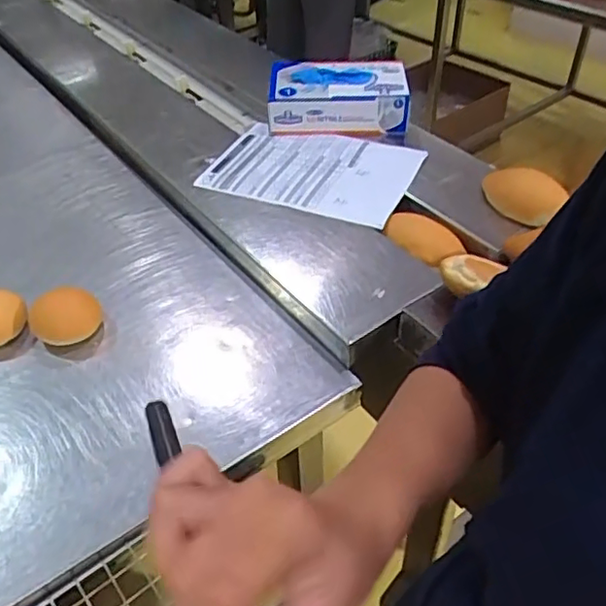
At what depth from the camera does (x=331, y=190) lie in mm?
864

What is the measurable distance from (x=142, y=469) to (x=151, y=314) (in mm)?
228

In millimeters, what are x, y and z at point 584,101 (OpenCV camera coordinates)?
(1064, -763, 2314)

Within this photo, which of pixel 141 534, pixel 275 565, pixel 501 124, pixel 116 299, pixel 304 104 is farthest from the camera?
pixel 501 124

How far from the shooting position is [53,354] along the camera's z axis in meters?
0.71

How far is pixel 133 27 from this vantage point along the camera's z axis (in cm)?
143.5

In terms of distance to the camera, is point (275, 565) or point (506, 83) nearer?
point (275, 565)

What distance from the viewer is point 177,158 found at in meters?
0.95

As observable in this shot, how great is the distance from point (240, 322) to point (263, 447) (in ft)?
0.60

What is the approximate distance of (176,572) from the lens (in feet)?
0.71

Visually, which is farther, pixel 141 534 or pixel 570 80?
pixel 570 80

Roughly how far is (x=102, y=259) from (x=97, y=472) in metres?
0.34

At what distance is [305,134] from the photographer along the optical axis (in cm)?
96.5

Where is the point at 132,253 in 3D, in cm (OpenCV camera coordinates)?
(-24.1, -6.9, 86.4)

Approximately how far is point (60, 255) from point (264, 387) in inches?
14.91

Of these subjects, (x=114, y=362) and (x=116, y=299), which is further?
(x=116, y=299)

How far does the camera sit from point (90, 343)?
0.73 metres

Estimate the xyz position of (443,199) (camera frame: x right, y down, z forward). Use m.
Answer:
(0.192, -0.142, 0.839)

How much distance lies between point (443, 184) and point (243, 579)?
732 mm

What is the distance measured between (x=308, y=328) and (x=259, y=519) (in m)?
0.52

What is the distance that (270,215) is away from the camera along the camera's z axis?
0.84 metres

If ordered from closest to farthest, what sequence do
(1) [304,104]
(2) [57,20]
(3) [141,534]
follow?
1. (3) [141,534]
2. (1) [304,104]
3. (2) [57,20]

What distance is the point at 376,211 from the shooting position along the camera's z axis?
83.1 cm
